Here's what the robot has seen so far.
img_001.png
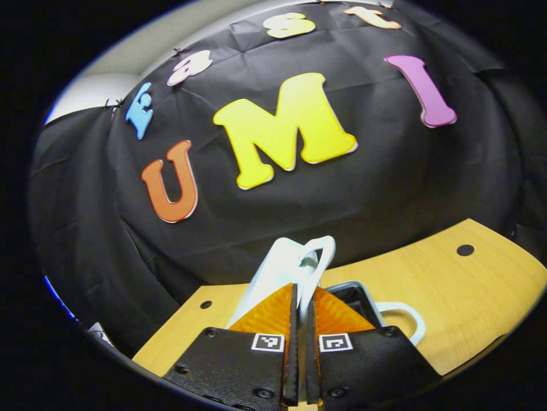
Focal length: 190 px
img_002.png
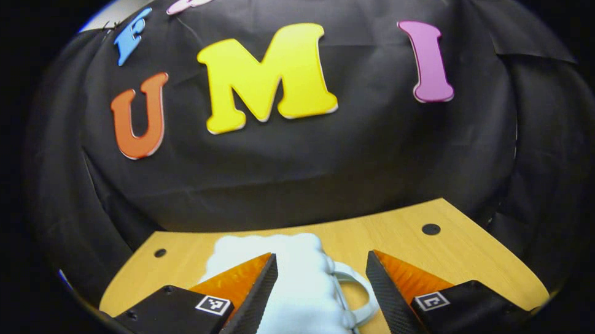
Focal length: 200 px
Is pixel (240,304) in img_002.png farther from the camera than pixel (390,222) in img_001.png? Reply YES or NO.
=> NO
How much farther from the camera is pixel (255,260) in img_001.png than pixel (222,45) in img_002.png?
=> 15.8 cm
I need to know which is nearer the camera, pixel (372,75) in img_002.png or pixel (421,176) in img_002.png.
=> pixel (372,75) in img_002.png
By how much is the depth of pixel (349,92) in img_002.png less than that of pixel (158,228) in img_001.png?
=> 22.7 cm
